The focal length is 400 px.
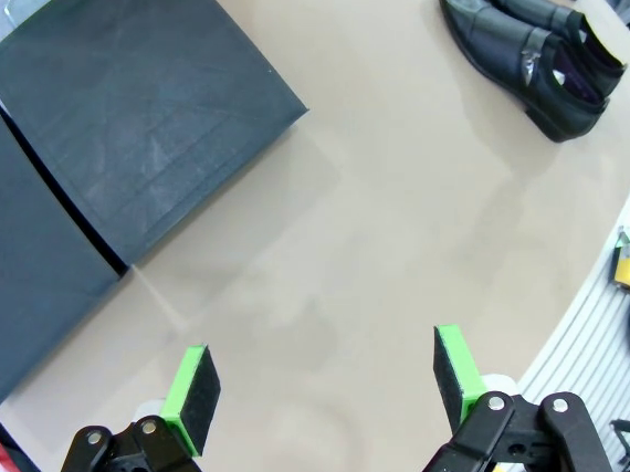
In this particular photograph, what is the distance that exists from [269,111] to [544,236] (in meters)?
0.368

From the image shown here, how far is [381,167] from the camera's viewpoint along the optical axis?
43.1 centimetres

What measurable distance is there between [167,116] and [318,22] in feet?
0.792

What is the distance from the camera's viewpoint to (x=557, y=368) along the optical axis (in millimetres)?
576

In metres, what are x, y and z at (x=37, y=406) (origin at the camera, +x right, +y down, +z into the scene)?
(-0.299, 0.184, 0.331)

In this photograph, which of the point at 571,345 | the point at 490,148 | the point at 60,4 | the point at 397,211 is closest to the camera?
the point at 60,4

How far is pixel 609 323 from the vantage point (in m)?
0.608

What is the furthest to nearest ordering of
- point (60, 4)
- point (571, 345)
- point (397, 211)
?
point (571, 345), point (397, 211), point (60, 4)

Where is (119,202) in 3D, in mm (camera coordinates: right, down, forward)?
(-165, -28, 312)

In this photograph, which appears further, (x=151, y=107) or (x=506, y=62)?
(x=506, y=62)

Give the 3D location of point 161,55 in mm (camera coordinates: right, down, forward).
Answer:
(-137, -160, 316)

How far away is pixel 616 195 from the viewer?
49.1 cm

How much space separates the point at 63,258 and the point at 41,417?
196mm

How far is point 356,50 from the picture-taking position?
0.449m

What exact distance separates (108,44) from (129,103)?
0.062 meters

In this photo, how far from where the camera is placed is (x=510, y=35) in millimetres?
421

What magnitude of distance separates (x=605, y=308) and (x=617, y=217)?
0.744ft

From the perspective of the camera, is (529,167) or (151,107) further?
(529,167)

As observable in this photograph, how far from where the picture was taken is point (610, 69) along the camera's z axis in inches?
16.44

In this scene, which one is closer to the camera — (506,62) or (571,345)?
(506,62)

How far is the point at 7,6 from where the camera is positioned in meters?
0.830

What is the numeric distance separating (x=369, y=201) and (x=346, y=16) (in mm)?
244

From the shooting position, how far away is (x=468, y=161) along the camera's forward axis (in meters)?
0.450
